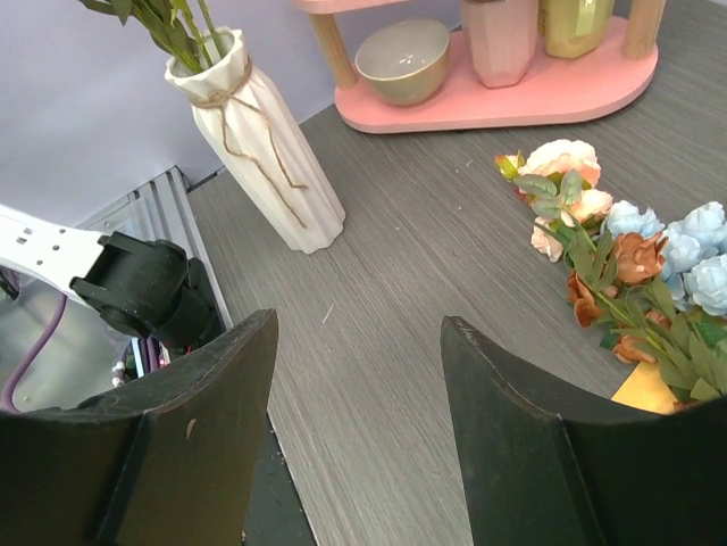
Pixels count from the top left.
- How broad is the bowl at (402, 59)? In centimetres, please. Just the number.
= 11.0
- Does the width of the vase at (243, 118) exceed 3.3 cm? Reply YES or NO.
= YES
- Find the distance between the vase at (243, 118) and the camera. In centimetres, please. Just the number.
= 37.0
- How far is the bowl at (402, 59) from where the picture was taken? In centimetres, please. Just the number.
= 56.2
